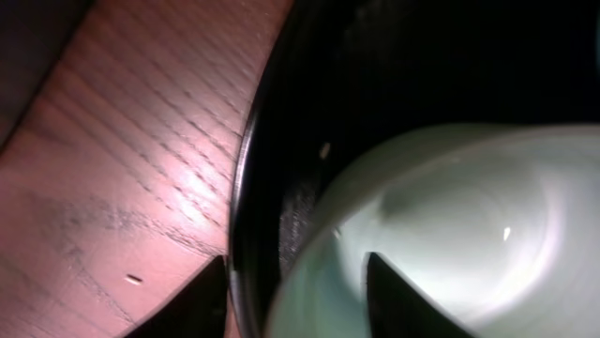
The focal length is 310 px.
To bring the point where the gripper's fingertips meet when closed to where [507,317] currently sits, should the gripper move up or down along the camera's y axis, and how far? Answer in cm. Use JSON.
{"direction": "down", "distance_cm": 2.7}

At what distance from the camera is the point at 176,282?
0.448 feet

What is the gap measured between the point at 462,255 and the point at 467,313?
2.9 cm

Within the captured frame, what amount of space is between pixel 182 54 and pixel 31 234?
0.338 feet

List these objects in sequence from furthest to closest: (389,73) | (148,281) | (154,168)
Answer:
1. (148,281)
2. (154,168)
3. (389,73)

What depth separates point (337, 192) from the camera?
10.4cm

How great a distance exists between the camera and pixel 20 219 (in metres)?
0.124

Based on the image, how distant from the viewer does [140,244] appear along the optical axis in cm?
12.9

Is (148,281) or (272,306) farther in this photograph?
(148,281)

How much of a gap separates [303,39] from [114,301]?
0.143m

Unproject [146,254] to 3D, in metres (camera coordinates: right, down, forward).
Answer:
(-0.065, 0.038, 0.131)

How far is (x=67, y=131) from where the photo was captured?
0.110m

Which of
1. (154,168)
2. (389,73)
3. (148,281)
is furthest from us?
(148,281)

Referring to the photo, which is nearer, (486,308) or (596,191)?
(596,191)

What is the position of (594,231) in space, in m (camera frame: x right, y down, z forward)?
(0.104, 0.022, 0.106)

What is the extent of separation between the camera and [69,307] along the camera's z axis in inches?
5.65

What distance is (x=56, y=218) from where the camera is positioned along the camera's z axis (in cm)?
12.4

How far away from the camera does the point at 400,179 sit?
0.101 m

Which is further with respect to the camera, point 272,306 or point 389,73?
point 272,306

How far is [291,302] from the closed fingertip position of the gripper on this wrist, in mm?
27

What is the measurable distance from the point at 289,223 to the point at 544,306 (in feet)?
0.350

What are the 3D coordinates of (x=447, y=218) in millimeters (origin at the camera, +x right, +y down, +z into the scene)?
(54, 18, 109)

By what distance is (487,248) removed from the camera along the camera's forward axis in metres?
0.114

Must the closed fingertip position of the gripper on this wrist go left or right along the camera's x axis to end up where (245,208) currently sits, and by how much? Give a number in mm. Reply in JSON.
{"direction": "left", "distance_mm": 18}

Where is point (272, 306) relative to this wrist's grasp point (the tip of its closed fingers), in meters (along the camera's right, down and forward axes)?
(-0.009, 0.018, 0.021)

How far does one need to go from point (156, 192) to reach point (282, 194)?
52 mm

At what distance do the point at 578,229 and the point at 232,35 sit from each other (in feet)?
0.450
